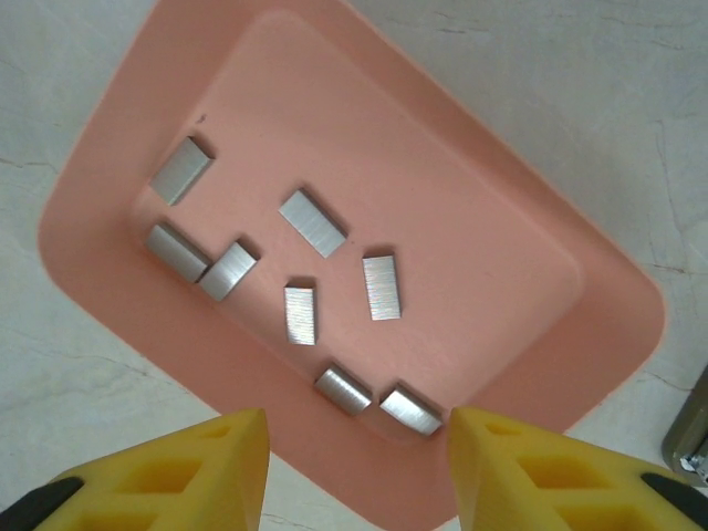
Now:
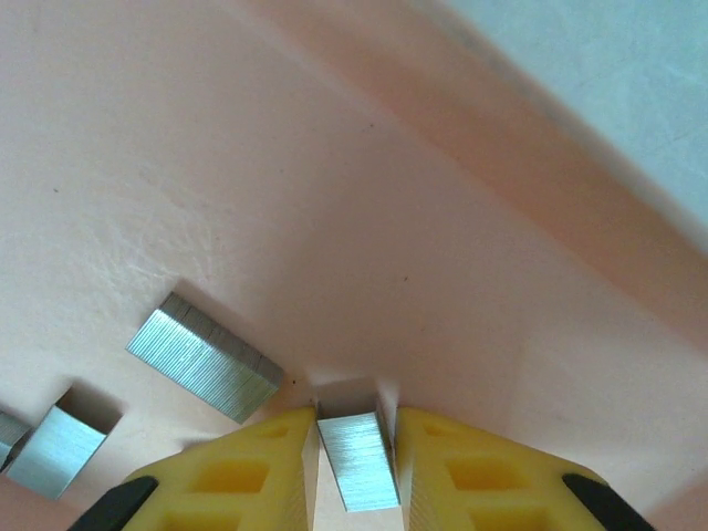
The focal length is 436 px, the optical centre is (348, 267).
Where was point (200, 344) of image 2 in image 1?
[313, 210]
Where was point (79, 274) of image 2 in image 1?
[260, 176]
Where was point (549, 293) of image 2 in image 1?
[477, 199]
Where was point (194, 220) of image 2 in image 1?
[319, 153]
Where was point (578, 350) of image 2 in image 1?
[492, 231]
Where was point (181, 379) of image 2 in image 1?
[300, 230]
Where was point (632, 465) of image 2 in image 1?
[525, 306]
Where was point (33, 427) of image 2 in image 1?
[213, 262]
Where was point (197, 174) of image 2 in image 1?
[324, 132]
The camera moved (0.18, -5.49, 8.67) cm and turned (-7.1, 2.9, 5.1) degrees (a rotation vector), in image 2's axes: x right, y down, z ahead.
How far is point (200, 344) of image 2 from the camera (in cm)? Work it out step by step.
In image 1: (313, 210)
Lens distortion: small
With the camera's turn undone = (313, 210) rotated by (7.1, -2.9, -5.1) degrees = (282, 158)
Disparity in y = 158 − 344 = -186 px
Pixels from centre = 158 − 267 = -109 px
Depth = (focal length × move down − pixels from centre × move ahead) ÷ disparity = (436 × (-5.49) − (-109) × 8.67) ÷ (-186) = (-2393.64 − (-945.03)) ÷ (-186) = -1448.61 ÷ (-186) = 7.8 cm
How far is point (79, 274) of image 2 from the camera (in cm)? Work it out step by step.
In image 1: (260, 176)
Lens distortion: small
With the camera's turn undone = (260, 176) rotated by (7.1, -2.9, -5.1) degrees = (223, 126)
Disparity in y = 126 − 274 = -148 px
Pixels from centre = 126 − 267 = -141 px
Depth = (focal length × move down − pixels from centre × move ahead) ÷ disparity = (436 × (-5.49) − (-141) × 8.67) ÷ (-148) = (-2393.64 − (-1222.47)) ÷ (-148) = -1171.17 ÷ (-148) = 7.9 cm
